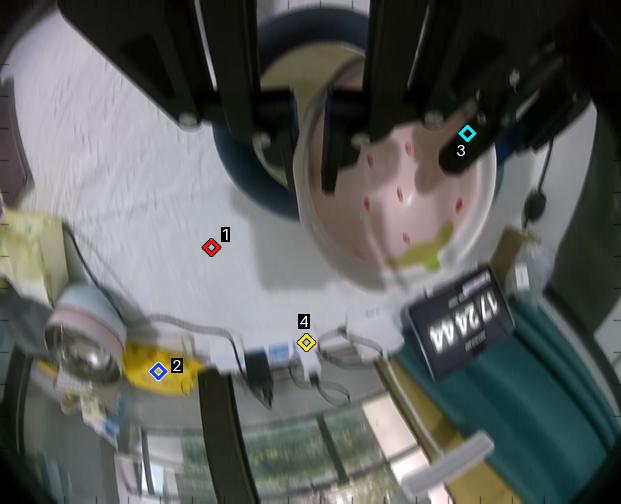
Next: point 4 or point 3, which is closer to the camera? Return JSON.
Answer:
{"result": "point 3"}
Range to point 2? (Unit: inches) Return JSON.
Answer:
{"result_in": 10.8}
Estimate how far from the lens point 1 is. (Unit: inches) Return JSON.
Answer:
{"result_in": 10.2}
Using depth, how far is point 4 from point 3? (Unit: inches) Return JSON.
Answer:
{"result_in": 14.1}
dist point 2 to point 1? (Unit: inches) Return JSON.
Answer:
{"result_in": 8.8}
